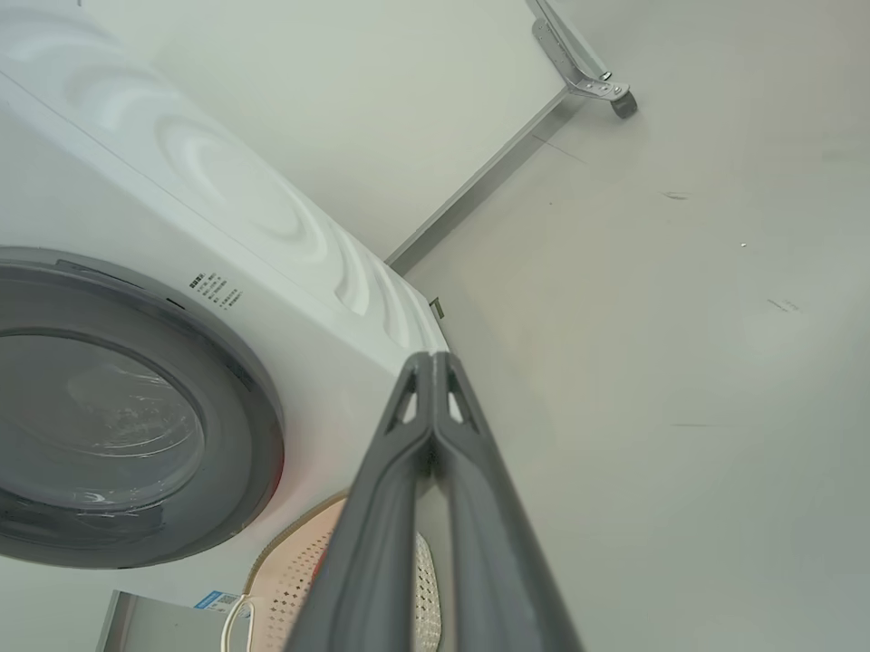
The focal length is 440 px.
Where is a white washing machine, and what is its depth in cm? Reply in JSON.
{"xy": [128, 336], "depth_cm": 40.9}
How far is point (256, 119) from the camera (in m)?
0.790
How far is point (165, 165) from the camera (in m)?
0.423
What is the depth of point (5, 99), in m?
0.306
